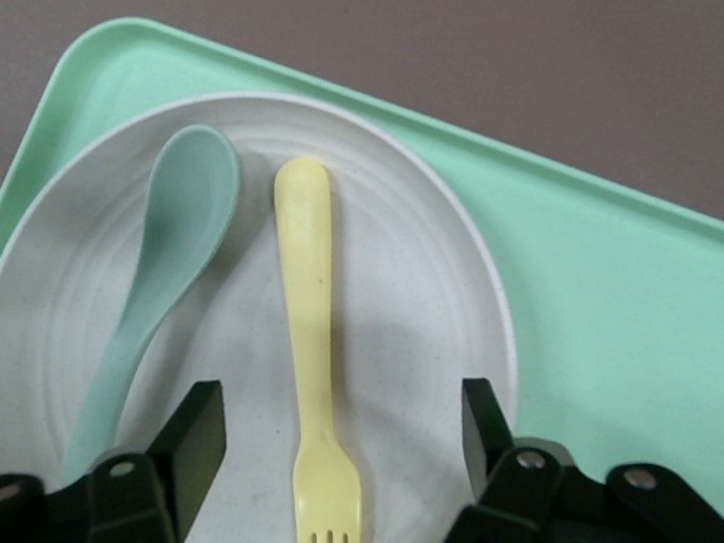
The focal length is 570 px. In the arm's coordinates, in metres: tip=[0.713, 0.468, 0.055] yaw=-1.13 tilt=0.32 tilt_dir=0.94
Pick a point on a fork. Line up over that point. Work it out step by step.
Fork: at (326, 480)
Where the gripper would land: (368, 382)
Gap right in the picture ≈ -0.014 m
Gap up in the picture ≈ -0.033 m
Picture right, in the arm's axes = (cos(yaw), sin(yaw)) = (cos(-1.13), sin(-1.13)) = (0.427, -0.904)
Picture up, in the arm's axes = (-sin(yaw), cos(yaw)) = (0.904, 0.427)
Move = gap right × picture right + gap up × picture up = -0.014 × (0.427, -0.904) + (-0.033) × (0.904, 0.427) = (-0.036, -0.001) m
Goal = tip + move = (0.713, 0.468) + (-0.036, -0.001) = (0.677, 0.467) m
Distance to move = √((-0.036)² + (-0.001)²) = 0.036 m
Lined up already (within 0.02 m)? 0.036 ≥ 0.02, so no
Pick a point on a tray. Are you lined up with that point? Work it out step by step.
Tray: at (679, 334)
Where the gripper would land: (368, 382)
Gap right in the picture ≈ 0.110 m
Gap up in the picture ≈ 0.015 m
Picture right, in the arm's axes = (cos(yaw), sin(yaw)) = (cos(-1.13), sin(-1.13)) = (0.427, -0.904)
Picture up, in the arm's axes = (-sin(yaw), cos(yaw)) = (0.904, 0.427)
Move = gap right × picture right + gap up × picture up = 0.110 × (0.427, -0.904) + 0.015 × (0.904, 0.427) = (0.061, -0.093) m
Goal = tip + move = (0.713, 0.468) + (0.061, -0.093) = (0.774, 0.375) m
Distance to move = √(0.061² + (-0.093)²) = 0.111 m
Lined up (within 0.02 m)? 0.111 ≥ 0.02, so no
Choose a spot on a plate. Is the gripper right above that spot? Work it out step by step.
Plate: at (424, 324)
Where the gripper would land: (368, 382)
Gap right in the picture ≈ 0.021 m
Gap up in the picture ≈ 0.020 m
Picture right, in the arm's axes = (cos(yaw), sin(yaw)) = (cos(-1.13), sin(-1.13)) = (0.427, -0.904)
Picture up, in the arm's axes = (-sin(yaw), cos(yaw)) = (0.904, 0.427)
Move = gap right × picture right + gap up × picture up = 0.021 × (0.427, -0.904) + 0.020 × (0.904, 0.427) = (0.027, -0.010) m
Goal = tip + move = (0.713, 0.468) + (0.027, -0.010) = (0.740, 0.458) m
Distance to move = √(0.027² + (-0.010)²) = 0.029 m
Lined up (within 0.02 m)? 0.029 ≥ 0.02, so no
